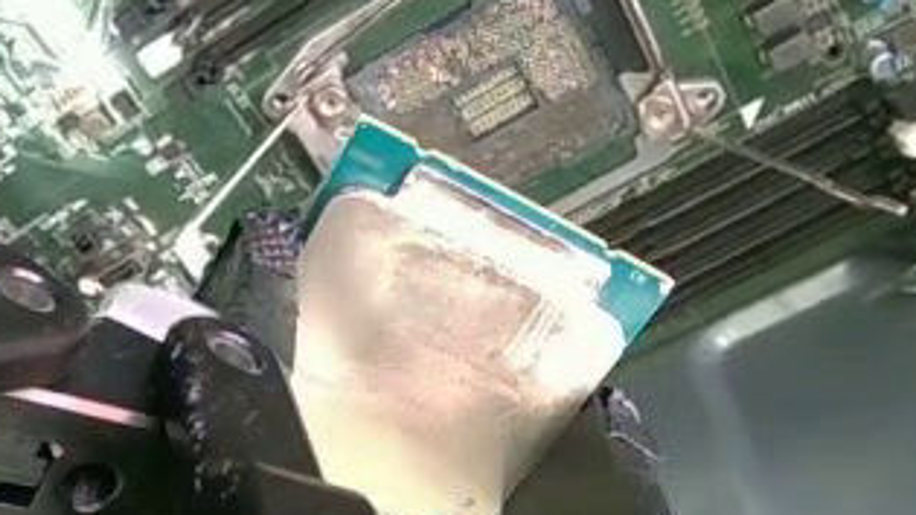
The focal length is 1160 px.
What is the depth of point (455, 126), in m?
0.298
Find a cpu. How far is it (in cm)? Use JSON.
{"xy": [449, 338], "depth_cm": 14.4}
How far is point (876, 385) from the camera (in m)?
0.287
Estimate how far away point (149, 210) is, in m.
0.317
